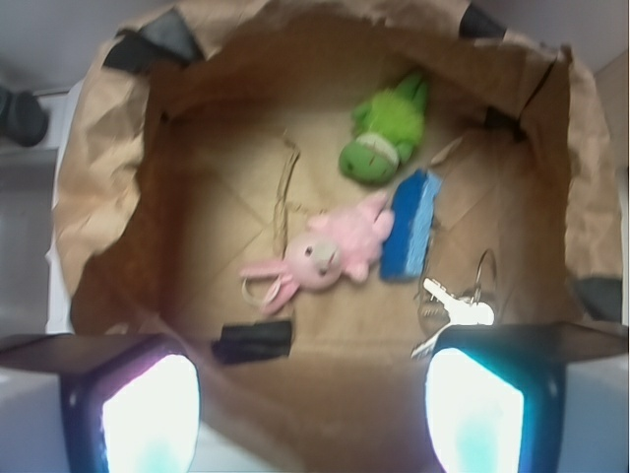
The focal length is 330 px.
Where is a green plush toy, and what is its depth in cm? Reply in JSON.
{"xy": [380, 137], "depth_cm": 21.7}
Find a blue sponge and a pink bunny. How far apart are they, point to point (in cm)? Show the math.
Blue sponge: at (409, 227), depth ≈ 21.1 cm
Pink bunny: at (324, 256), depth ≈ 19.5 cm
Difference across the image ≈ 6.0 cm
Depth difference = 21.1 - 19.5 = 1.6 cm
Straight-line distance = √(difference across the image² + depth difference²) = √(6.0² + 1.6²) = 6.2 cm
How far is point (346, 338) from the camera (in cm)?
23.2
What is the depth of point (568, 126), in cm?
13.5
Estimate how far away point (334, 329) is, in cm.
23.2
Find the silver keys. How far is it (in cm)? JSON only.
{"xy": [459, 309], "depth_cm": 22.8}
